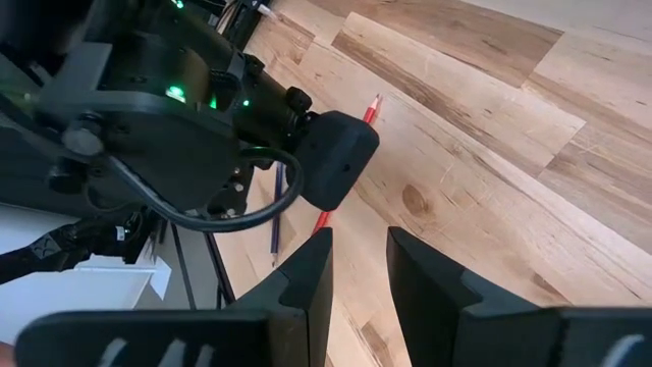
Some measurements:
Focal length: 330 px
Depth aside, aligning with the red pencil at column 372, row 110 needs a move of 1.1 in right and 0.4 in up.
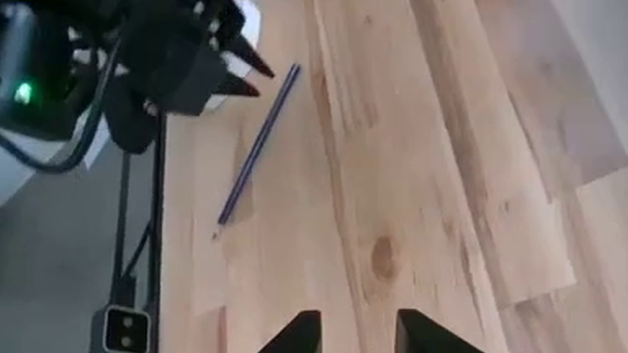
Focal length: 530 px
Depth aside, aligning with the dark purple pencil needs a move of 1.1 in left and 1.3 in up.
